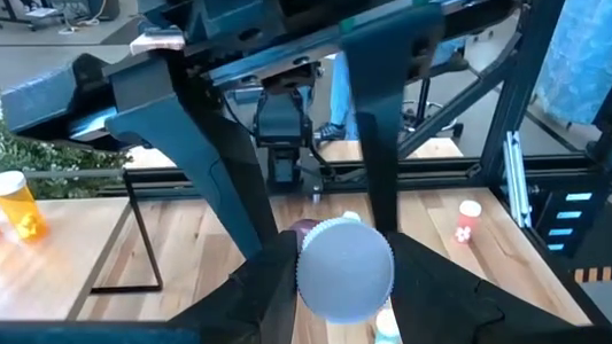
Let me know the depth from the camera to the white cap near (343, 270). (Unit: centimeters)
9.3 centimeters
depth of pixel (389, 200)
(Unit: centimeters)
13.8 centimeters
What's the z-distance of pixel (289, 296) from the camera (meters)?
0.084 meters
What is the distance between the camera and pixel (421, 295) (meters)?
0.080 meters
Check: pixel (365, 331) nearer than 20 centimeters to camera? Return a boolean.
false
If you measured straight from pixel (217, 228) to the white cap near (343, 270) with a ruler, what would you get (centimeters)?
50.6 centimeters
